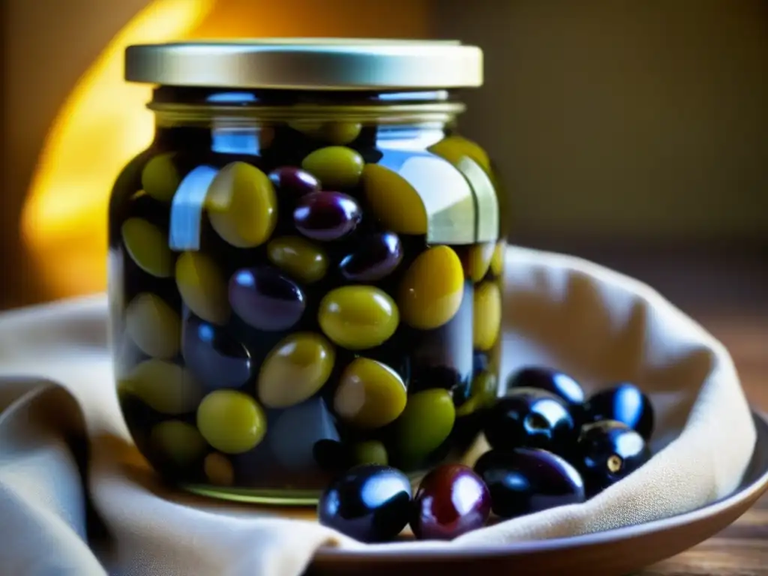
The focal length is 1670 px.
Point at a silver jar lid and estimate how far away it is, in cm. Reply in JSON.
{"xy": [307, 63], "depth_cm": 37.3}
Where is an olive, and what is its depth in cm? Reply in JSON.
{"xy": [529, 481], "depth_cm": 37.9}
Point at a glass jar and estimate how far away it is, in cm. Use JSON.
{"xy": [305, 266], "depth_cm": 37.5}
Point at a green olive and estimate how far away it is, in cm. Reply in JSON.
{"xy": [242, 205], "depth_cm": 37.4}
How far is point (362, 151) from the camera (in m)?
0.387
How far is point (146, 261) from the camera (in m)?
0.393
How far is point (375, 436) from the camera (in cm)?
38.8
